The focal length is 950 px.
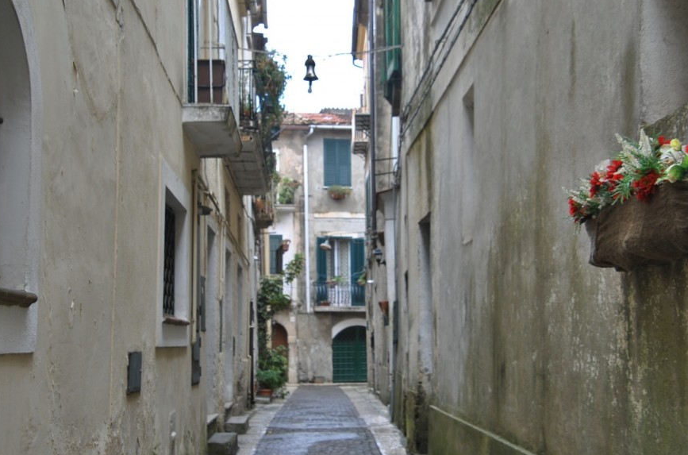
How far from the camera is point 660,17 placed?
4.06 m

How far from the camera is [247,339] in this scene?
64.3ft

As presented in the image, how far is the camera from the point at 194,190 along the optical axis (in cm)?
961

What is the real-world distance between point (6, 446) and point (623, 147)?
271 centimetres

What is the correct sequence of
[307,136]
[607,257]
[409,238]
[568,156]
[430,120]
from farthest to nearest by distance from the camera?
[307,136], [409,238], [430,120], [568,156], [607,257]

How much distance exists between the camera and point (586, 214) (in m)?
4.11

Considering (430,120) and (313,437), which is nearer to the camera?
(430,120)

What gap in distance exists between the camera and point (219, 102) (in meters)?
9.41

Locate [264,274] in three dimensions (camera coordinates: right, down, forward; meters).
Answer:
(-2.61, 1.54, 31.26)

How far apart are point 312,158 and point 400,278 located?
23769mm

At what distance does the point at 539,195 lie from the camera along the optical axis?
18.9 feet

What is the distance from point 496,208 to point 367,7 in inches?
734

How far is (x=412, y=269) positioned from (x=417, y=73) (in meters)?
2.49

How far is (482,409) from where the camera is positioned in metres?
7.45

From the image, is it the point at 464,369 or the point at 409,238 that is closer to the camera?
the point at 464,369

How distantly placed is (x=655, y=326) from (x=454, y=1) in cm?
593

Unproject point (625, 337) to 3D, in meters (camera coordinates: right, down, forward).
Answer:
(1.24, 0.48, 4.22)

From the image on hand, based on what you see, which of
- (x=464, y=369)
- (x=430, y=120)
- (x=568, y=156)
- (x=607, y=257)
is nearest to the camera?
(x=607, y=257)

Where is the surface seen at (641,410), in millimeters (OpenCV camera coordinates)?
(1246, 765, 4010)

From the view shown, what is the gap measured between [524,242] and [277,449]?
23.0 feet

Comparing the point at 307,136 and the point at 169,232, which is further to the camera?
the point at 307,136

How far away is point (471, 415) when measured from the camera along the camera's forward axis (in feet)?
26.0

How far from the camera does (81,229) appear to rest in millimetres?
4977
